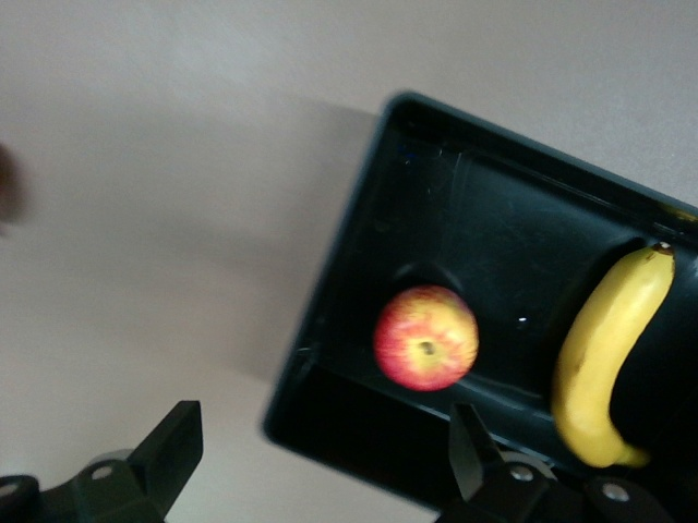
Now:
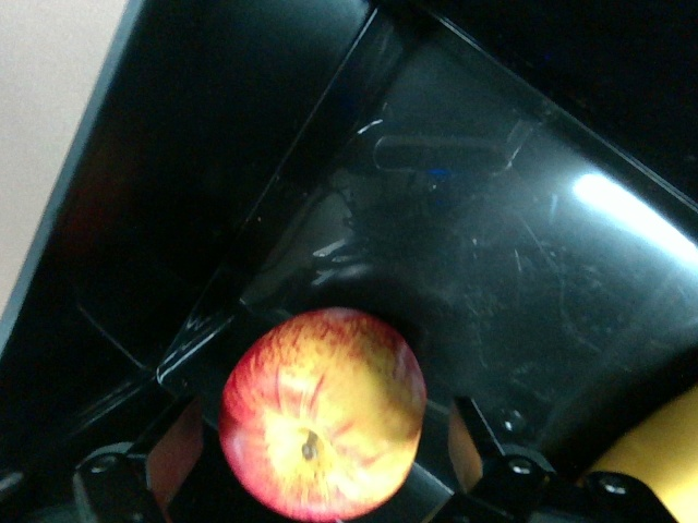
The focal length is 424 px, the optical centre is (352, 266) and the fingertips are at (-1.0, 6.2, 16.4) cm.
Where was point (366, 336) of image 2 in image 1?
[438, 293]
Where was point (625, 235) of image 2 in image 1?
[550, 213]
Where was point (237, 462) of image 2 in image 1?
[392, 369]
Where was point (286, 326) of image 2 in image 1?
[396, 300]
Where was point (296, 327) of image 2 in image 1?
[402, 298]
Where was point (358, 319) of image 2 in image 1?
[429, 287]
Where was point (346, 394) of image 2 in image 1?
[441, 318]
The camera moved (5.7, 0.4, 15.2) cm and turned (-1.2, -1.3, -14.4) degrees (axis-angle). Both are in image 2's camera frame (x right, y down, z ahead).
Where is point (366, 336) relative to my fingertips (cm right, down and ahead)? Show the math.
Same point in image 1: (438, 293)
Lens distortion: small
Corrected for the turn = (438, 293) rotated by (1.2, 1.3, 14.4) degrees = (439, 306)
Shift in x = 439 - 366 = 73 px
Pixels from centre = 439 - 352 = 87 px
Depth = (focal length * move right - pixels from centre * move ahead) / shift = (424 * 5.7 - 87 * 15.2) / 73 = (2416.8 - 1322.4) / 73 = 1094.4 / 73 = 15.0 cm
Right of the camera = (x - centre x) * depth / focal length = (366 - 352) * 15.0 / 424 = 0.5 cm
Down from the camera = (y - centre y) * depth / focal length = (336 - 266) * 15.0 / 424 = 2.5 cm
From the fingertips = (right, down, depth) - fingertips = (0.5, 2.5, 15.0) - (-1.0, 6.2, 16.4) = (1.5, -3.7, -1.4) cm
Would closing now pinch that exact spot? no
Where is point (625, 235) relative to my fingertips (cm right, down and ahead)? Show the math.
Same point in image 1: (550, 213)
Lens distortion: small
Corrected for the turn = (550, 213) rotated by (1.2, 1.3, 14.4) degrees = (570, 256)
Shift in x = 570 - 625 = -55 px
Pixels from centre = 570 - 352 = 218 px
Depth = (focal length * move right - pixels from centre * move ahead) / shift = (424 * 5.7 - 218 * 15.2) / (-55) = (2416.8 - 3313.6) / (-55) = -896.8 / (-55) = 16.3 cm
Right of the camera = (x - centre x) * depth / focal length = (625 - 352) * 16.3 / 424 = 10.5 cm
Down from the camera = (y - centre y) * depth / focal length = (235 - 266) * 16.3 / 424 = -1.2 cm
From the fingertips = (right, down, depth) - fingertips = (10.5, -1.2, 16.3) - (-1.0, 6.2, 16.4) = (11.5, -7.4, -0.1) cm
Would closing now pinch that exact spot? no
